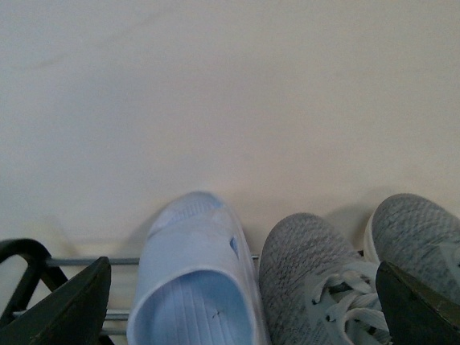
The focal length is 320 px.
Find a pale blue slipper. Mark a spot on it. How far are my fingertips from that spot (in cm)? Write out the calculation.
Where the fingertips would meet: pixel (243, 268), depth ≈ 10.0 cm
Pale blue slipper: pixel (195, 298), depth ≈ 25.0 cm
Ahead = object depth − fingertip depth = 25.0 − 10.0 = 15.0 cm
Right of the fingertips ≈ -2.6 cm
Down from the fingertips ≈ 5.7 cm
Straight-line distance = √(ahead² + right² + down²) = √(15.0² + (-2.6)² + 5.7²) = 16.3 cm
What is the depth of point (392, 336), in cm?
9.1
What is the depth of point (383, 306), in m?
0.10
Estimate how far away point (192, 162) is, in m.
0.29
